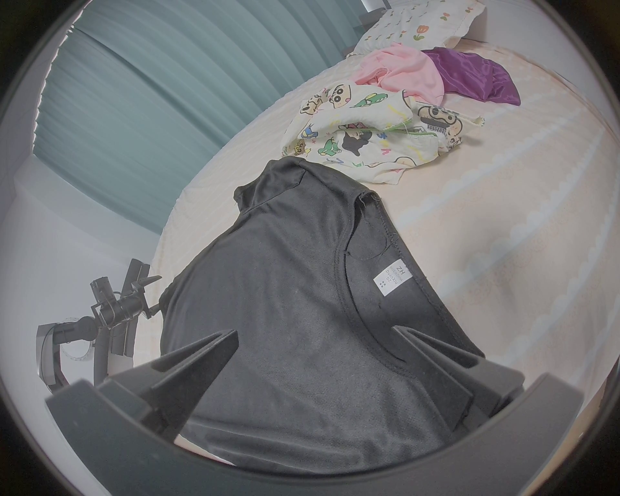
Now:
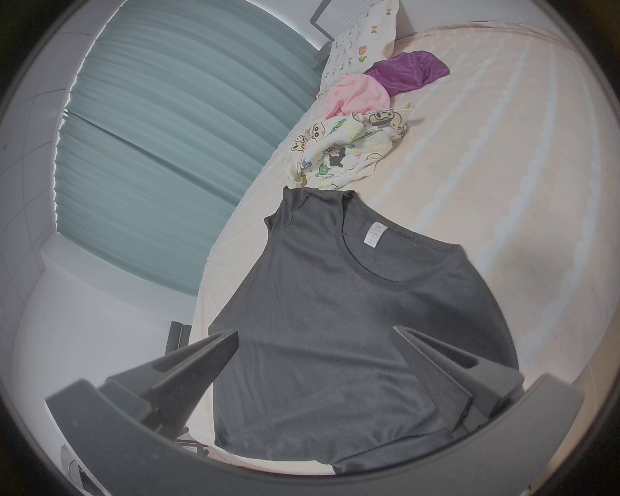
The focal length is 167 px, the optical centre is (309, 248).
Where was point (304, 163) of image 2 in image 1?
[309, 131]
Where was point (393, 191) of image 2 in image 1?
[417, 226]
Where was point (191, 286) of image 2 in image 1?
[158, 224]
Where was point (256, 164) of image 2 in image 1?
[256, 109]
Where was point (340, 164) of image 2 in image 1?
[357, 151]
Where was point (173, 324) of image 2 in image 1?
[133, 261]
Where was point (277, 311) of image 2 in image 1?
[231, 312]
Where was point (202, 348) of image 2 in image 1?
on the gripper
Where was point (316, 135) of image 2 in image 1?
[336, 99]
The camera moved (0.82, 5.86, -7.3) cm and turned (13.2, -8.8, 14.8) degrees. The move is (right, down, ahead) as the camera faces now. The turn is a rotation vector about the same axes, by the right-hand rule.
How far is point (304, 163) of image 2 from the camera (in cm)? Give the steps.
Match in image 1: (309, 131)
Lens distortion: too large to triangulate
Depth ≈ 33.8 cm
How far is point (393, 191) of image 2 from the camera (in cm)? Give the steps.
Match in image 1: (417, 226)
Lens distortion: too large to triangulate
Depth ≈ 20.7 cm
